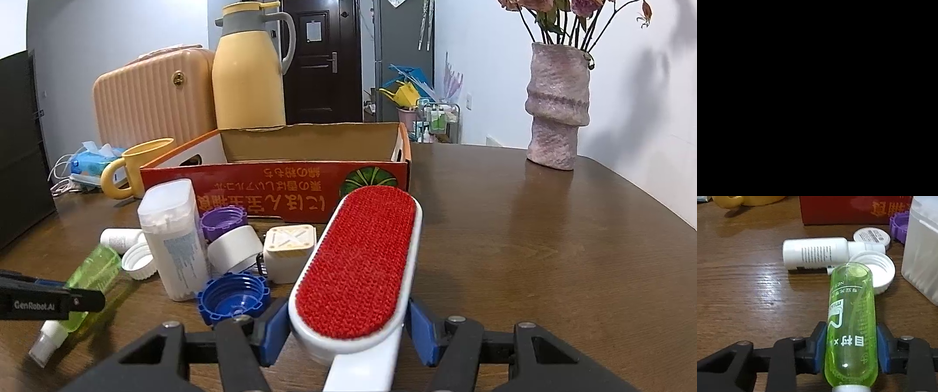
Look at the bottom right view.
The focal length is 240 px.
For the worktop at pixel (x=707, y=286) versus the green bottle at pixel (x=852, y=328), the deeper object is the worktop.
The straight-line distance between the worktop at pixel (x=707, y=286) and the green bottle at pixel (x=852, y=328) is 16 centimeters.
Along the camera's viewing axis, the surface at (x=718, y=271) is 24 centimeters out.
A straight line from the surface at (x=820, y=383) to the surface at (x=718, y=271) would be 16 centimeters long.
From the camera's viewpoint, the farther of the surface at (x=771, y=324) and the surface at (x=727, y=245) is the surface at (x=727, y=245).
Out of the surface at (x=926, y=293) and the surface at (x=820, y=383), closest to the camera is the surface at (x=820, y=383).
A straight line from the surface at (x=727, y=245) to the surface at (x=771, y=324) would be 14 centimeters long.
